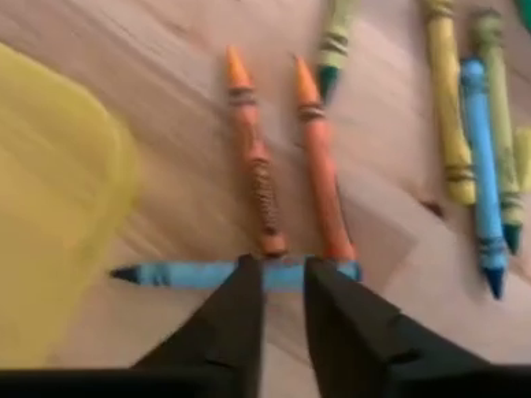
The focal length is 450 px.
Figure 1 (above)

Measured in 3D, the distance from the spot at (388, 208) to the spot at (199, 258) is 7.5 cm.
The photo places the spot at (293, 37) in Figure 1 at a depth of 16.8 cm.
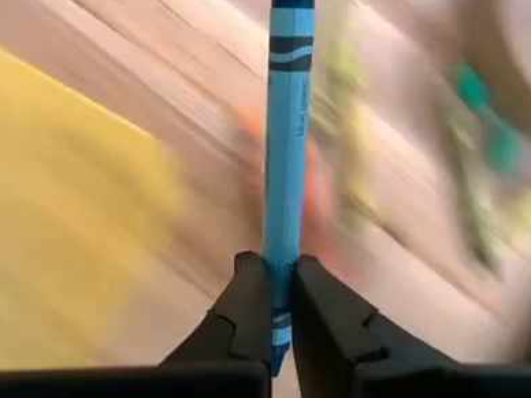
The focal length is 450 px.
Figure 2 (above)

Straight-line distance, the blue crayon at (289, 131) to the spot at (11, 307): 18.0 cm.
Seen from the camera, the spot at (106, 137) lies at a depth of 21.0 cm.
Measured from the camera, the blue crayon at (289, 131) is 8.8 cm away.
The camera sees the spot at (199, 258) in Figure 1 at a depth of 16.9 cm.
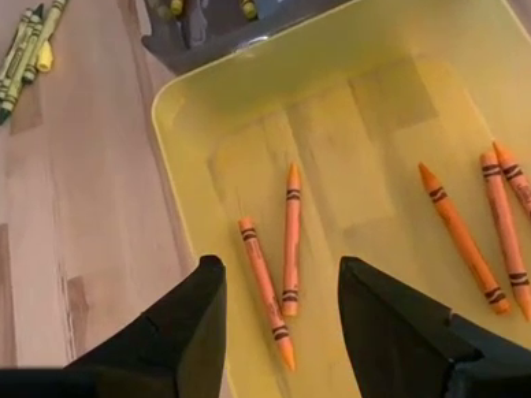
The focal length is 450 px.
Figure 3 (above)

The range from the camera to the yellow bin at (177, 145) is 26.0 cm.
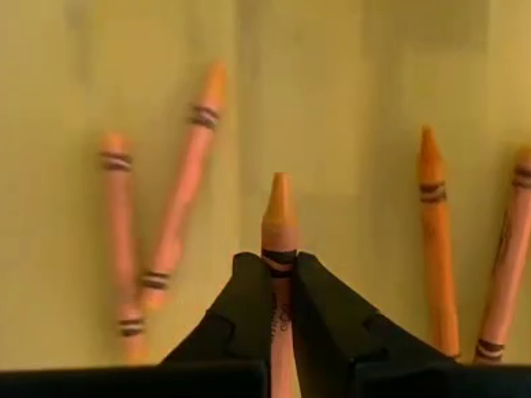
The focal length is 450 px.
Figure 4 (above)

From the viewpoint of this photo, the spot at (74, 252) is 16.9 cm away.
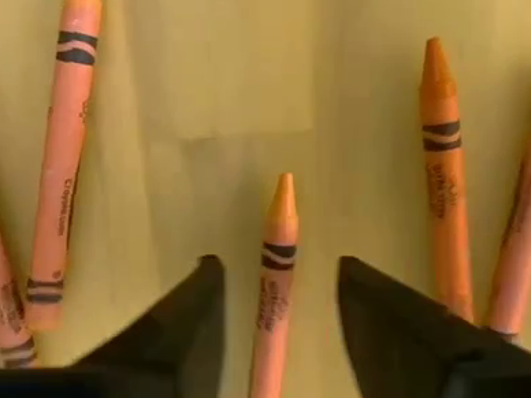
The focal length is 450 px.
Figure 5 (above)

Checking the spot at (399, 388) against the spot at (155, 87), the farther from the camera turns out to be the spot at (155, 87).
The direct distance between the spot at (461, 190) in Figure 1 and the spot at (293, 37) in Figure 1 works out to 8.6 cm.
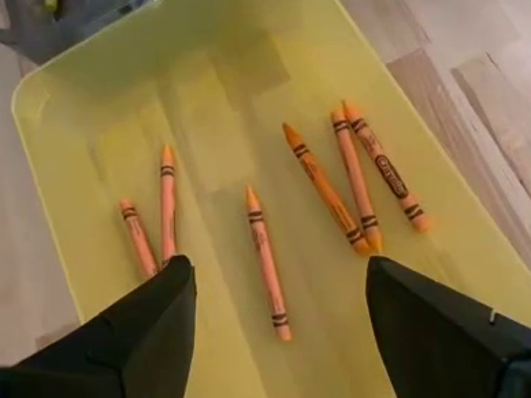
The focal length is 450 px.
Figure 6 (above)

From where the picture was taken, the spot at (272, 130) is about 28.6 cm away.
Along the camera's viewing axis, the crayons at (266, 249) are 26.3 cm out.
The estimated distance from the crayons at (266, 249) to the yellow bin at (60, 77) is 17.0 cm.
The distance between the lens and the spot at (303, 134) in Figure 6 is 28.1 cm.
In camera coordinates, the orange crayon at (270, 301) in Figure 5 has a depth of 11.6 cm.
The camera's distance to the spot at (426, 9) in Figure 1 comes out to 16.9 cm.
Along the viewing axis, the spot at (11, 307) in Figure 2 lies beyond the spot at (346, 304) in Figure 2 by 12.4 cm.
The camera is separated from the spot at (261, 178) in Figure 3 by 28.7 cm.
